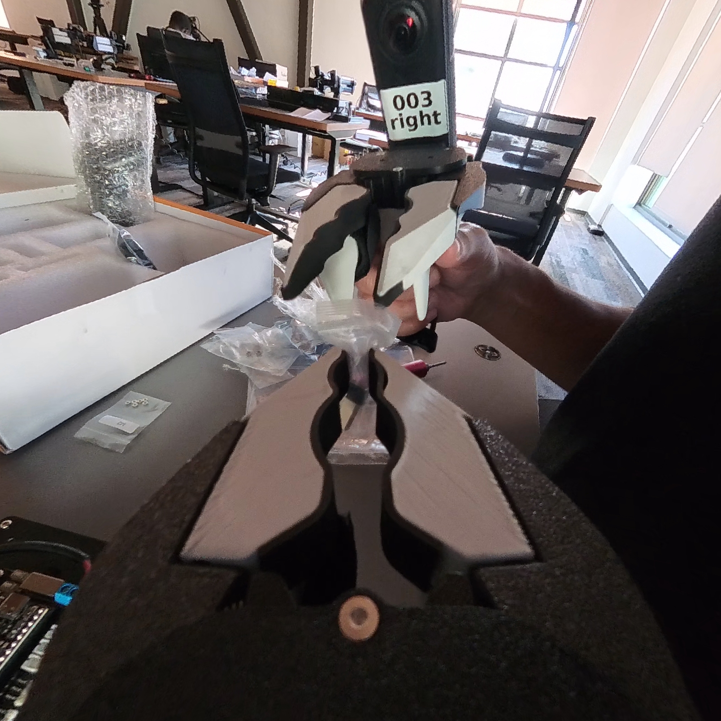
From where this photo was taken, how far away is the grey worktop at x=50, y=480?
0.249 metres

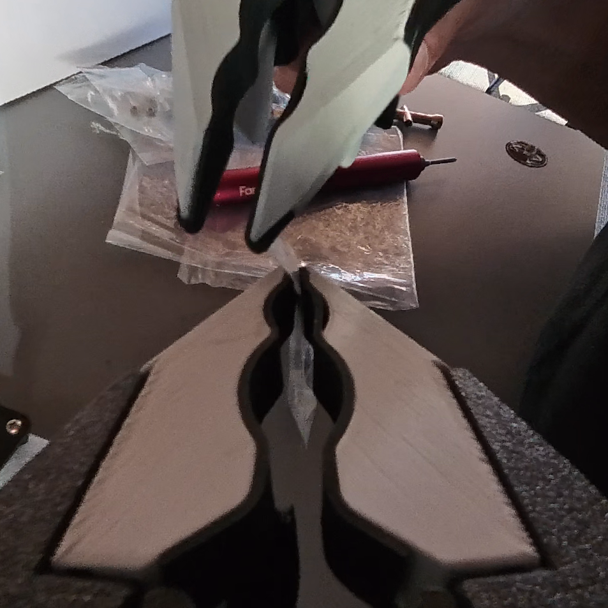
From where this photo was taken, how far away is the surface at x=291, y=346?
0.241 metres

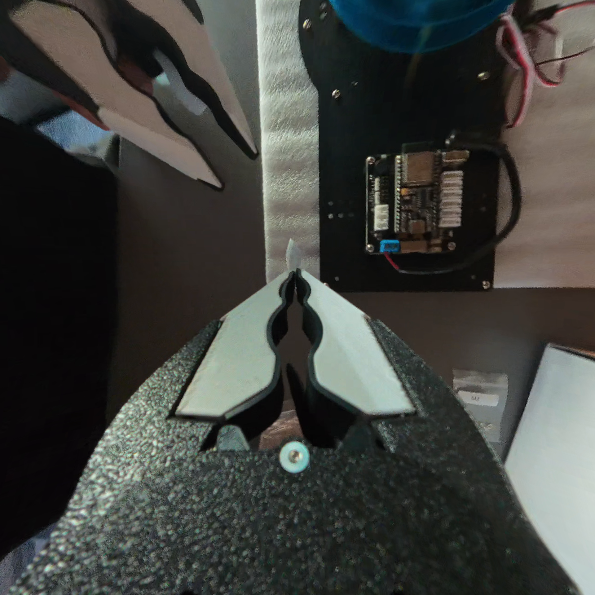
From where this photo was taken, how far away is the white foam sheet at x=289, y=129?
0.207 metres

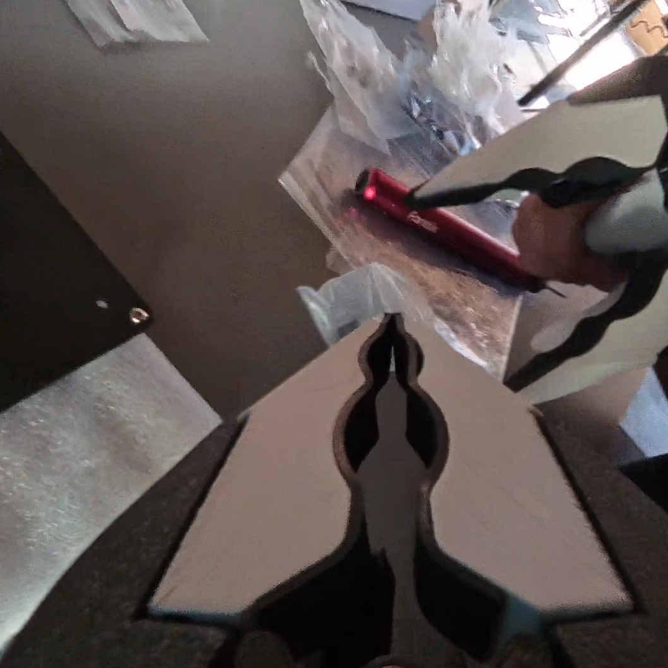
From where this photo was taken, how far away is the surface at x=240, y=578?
0.067 metres

